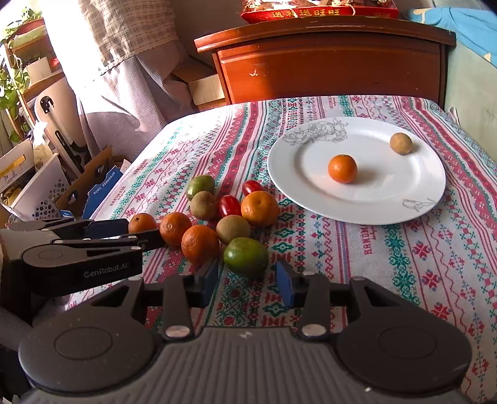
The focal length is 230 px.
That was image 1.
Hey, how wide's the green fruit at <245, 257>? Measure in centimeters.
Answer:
3.3
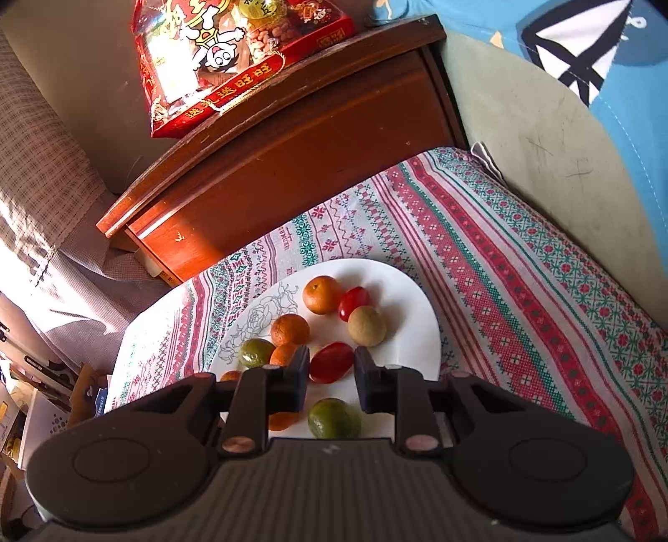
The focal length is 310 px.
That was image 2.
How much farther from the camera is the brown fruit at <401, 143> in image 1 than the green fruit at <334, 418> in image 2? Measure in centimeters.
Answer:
4.3
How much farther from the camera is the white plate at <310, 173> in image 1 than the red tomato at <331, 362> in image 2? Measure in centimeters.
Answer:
3.0
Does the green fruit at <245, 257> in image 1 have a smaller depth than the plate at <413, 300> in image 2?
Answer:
Yes.
